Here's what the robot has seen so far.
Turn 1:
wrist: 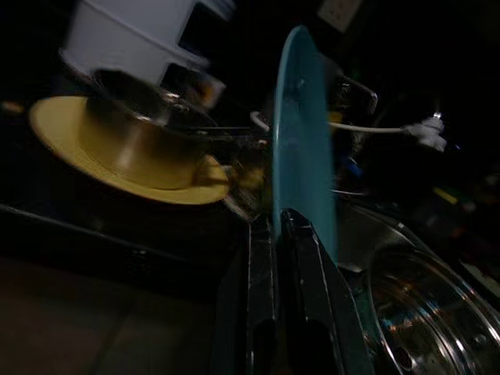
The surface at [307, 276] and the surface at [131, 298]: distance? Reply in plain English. About 25.8 cm, straight-line.
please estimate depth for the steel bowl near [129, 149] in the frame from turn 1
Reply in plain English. It's 29.1 cm away.
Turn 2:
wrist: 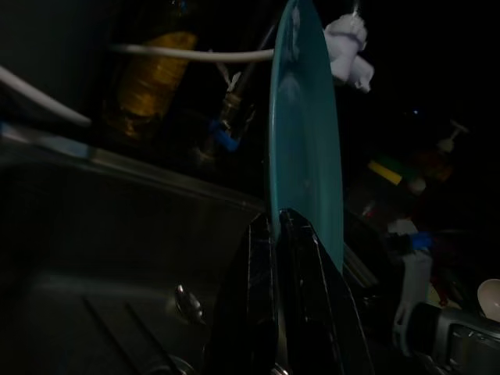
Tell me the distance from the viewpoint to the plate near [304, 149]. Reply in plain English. That's 22.2 cm.
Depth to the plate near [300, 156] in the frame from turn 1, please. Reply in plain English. Roughly 22.9 cm.
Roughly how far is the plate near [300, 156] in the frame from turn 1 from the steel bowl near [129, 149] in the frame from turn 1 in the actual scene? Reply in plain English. Straight line: 16.1 cm.
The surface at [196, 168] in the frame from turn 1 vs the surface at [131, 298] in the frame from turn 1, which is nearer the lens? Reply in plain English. Should be the surface at [131, 298] in the frame from turn 1.
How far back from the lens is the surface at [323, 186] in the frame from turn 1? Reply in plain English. Estimated at 24.6 cm.
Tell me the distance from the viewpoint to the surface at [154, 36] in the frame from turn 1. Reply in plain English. 45.8 cm or so.
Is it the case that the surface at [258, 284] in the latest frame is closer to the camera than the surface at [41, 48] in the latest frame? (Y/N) Y
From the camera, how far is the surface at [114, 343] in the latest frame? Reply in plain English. I'd say 37.9 cm.
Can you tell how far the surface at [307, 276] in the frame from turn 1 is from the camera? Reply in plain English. Looks like 7.2 cm.
